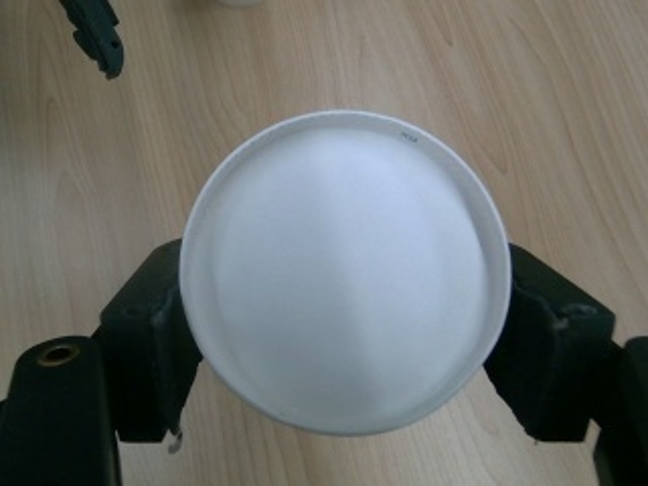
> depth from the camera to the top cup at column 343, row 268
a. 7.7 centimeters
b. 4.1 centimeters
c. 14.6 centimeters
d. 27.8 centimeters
a
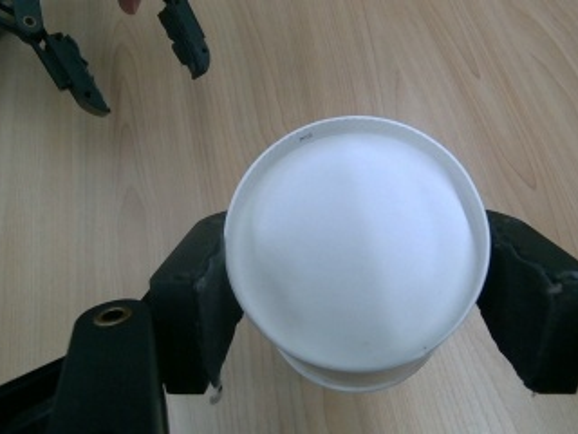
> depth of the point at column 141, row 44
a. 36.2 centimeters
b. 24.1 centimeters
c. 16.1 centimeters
a
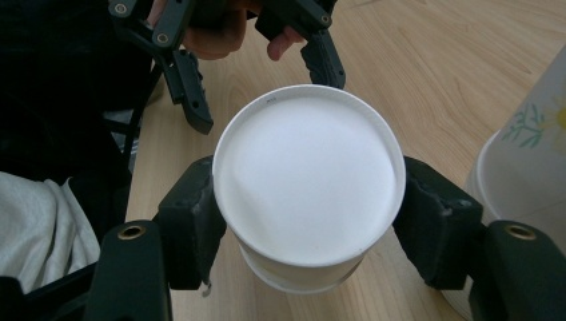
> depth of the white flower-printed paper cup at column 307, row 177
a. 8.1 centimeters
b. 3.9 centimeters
a
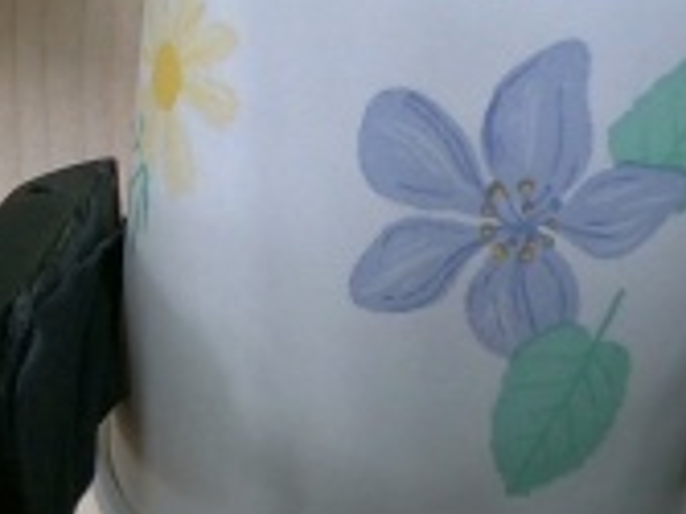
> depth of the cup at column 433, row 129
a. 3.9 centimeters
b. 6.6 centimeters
b
